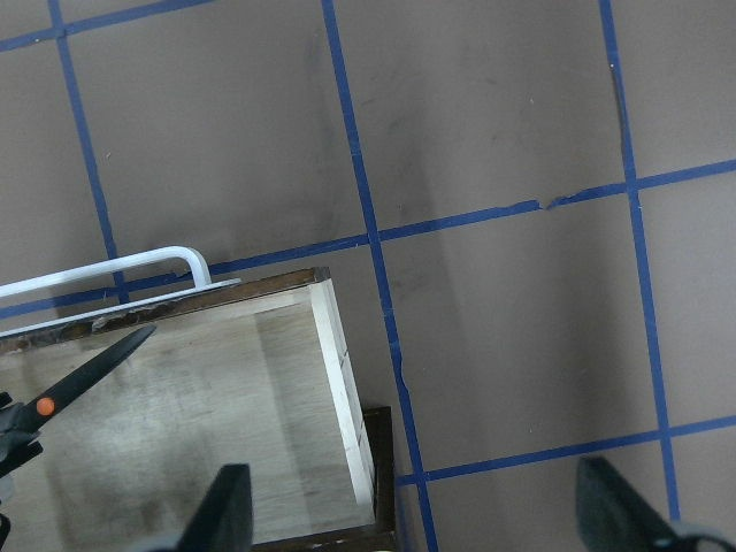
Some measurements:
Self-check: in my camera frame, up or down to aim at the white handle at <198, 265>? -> up
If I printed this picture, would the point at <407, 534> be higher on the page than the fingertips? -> no
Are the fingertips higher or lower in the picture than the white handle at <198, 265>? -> lower
